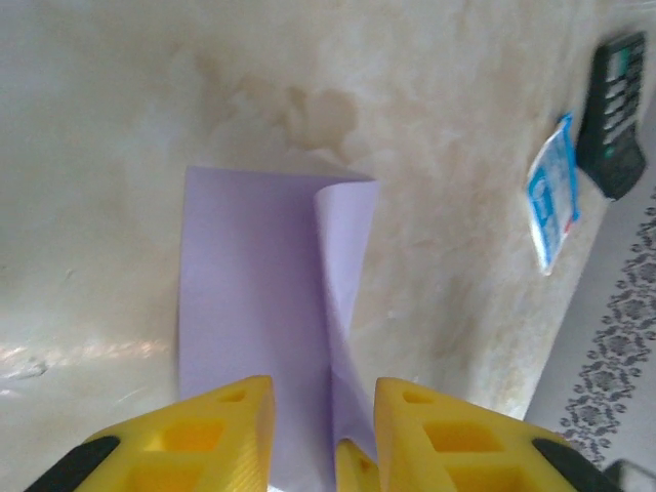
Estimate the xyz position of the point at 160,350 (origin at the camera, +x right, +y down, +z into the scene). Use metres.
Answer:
(-0.056, 0.035, 0.141)

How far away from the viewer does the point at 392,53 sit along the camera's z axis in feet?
0.577

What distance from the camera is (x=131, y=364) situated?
0.134m

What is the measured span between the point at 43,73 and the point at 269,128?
68mm

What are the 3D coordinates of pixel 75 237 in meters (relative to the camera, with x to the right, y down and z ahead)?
(-0.068, -0.003, 0.111)

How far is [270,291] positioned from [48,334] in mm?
79

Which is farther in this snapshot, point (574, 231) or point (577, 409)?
point (577, 409)

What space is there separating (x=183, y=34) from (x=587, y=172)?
0.410m

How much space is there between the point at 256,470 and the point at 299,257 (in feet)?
0.349

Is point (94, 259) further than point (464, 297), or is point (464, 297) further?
point (464, 297)

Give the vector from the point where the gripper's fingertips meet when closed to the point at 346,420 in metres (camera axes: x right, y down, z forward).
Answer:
(0.012, 0.052, 0.109)

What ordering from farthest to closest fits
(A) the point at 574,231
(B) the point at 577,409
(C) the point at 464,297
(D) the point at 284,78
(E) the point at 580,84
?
(B) the point at 577,409
(A) the point at 574,231
(E) the point at 580,84
(C) the point at 464,297
(D) the point at 284,78

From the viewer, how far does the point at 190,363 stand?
0.496ft

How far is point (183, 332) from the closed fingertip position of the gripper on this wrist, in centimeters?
7.2

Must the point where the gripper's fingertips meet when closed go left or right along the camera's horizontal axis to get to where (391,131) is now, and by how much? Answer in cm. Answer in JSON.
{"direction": "right", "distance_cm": 3.2}

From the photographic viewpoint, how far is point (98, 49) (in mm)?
102

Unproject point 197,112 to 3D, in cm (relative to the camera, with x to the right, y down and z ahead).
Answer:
(-3.8, -4.2, 12.4)

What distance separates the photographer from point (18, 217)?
0.330ft

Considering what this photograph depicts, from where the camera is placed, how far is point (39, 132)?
9.8 centimetres

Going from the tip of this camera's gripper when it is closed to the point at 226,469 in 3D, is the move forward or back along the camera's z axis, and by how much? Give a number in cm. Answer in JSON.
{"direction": "back", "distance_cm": 3.7}

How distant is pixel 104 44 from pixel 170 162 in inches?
1.36

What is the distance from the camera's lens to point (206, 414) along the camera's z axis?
0.072 meters

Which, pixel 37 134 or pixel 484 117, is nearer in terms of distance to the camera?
pixel 37 134

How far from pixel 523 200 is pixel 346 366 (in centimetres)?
22.6

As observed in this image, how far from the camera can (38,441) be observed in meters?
0.121

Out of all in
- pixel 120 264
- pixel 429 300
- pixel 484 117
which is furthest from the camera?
pixel 429 300

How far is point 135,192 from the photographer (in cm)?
11.9
